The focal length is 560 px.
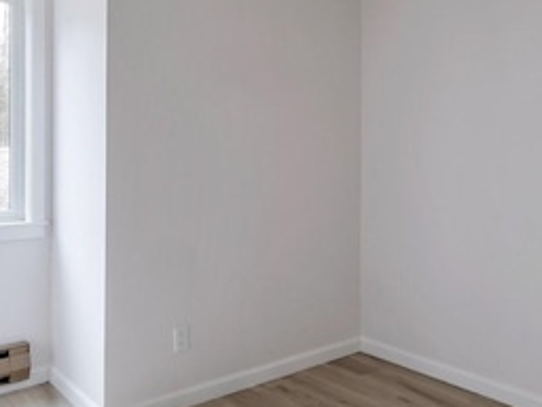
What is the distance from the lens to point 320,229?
347 centimetres

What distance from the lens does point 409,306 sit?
3.41 meters

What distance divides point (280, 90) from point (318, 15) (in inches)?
22.2

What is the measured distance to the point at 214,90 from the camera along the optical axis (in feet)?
9.54

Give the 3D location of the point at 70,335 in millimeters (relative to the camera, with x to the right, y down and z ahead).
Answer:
(-1035, 672, 2968)

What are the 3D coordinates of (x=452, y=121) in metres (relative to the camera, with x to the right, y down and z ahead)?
(1.02, -0.47, 3.09)

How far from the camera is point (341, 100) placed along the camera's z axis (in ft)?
11.5

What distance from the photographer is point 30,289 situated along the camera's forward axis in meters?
3.13

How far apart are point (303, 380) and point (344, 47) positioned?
2.03 m

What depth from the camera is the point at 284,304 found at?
332 cm

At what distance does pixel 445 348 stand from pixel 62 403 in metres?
2.08

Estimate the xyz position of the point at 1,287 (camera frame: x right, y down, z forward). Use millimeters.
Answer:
(-1434, 431, 3030)

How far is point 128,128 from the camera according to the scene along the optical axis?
8.65ft

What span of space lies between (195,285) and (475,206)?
1558 mm

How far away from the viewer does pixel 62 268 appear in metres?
3.06

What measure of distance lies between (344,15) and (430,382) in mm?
2259

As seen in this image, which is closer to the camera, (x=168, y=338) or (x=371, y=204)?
(x=168, y=338)

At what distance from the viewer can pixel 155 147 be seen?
107 inches

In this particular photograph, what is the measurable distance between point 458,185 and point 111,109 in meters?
1.90

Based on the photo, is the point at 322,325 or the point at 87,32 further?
the point at 322,325
